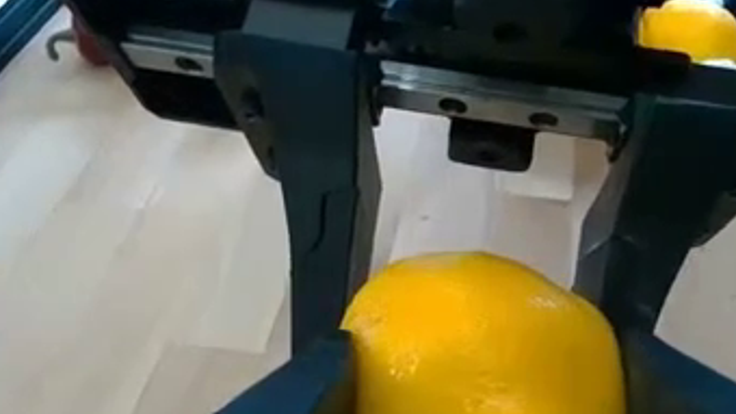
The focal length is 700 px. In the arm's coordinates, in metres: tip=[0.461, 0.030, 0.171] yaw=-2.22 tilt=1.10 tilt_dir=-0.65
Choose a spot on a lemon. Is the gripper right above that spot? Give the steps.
Lemon: at (485, 410)
Going straight down, the gripper lands at: (493, 363)
Offset right in the picture ~ -0.003 m
Offset up in the picture ~ -0.015 m
Picture right, in the arm's axes = (cos(yaw), sin(yaw)) = (cos(-2.22), sin(-2.22)) = (-0.605, -0.797)
Picture up, in the arm's axes = (-sin(yaw), cos(yaw)) = (0.797, -0.605)
Move = offset right * picture right + offset up * picture up = -0.003 * (-0.605, -0.797) + (-0.015) * (0.797, -0.605) = (-0.010, 0.011) m
Goal = tip + move = (0.461, 0.030) + (-0.010, 0.011) = (0.451, 0.041) m
Distance to move = sqrt((-0.010)**2 + 0.011**2) = 0.015 m
Lined up (within 0.02 m)? 0.015 < 0.02, so yes
